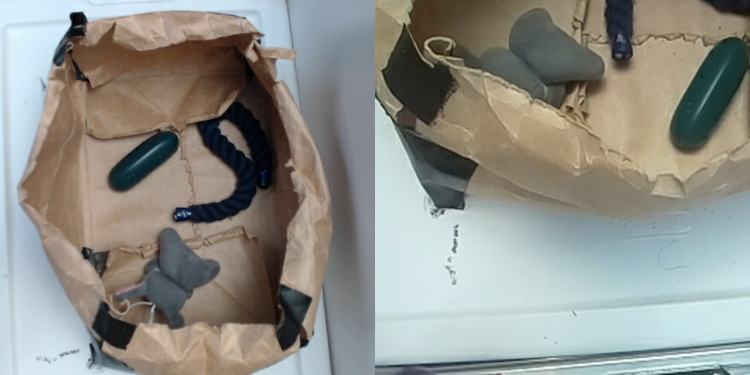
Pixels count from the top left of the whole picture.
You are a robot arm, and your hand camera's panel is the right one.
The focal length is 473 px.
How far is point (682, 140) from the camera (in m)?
0.28
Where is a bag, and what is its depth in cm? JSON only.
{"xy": [605, 177], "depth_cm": 15.9}
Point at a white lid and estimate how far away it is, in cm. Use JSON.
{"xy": [649, 278], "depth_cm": 28.1}
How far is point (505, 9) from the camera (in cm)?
29.2
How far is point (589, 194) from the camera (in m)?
0.17
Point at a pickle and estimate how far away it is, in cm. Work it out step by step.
Position in the image: (709, 91)
Edge pixels: (677, 149), (742, 38)
Apparent span = sqrt((742 - 677)^2 + (149 - 38)^2) = 129 px
Physical span: about 7.5 cm
Distance = focal length * physical span / apparent span = 473 * 7.5 / 129 = 27.5 cm
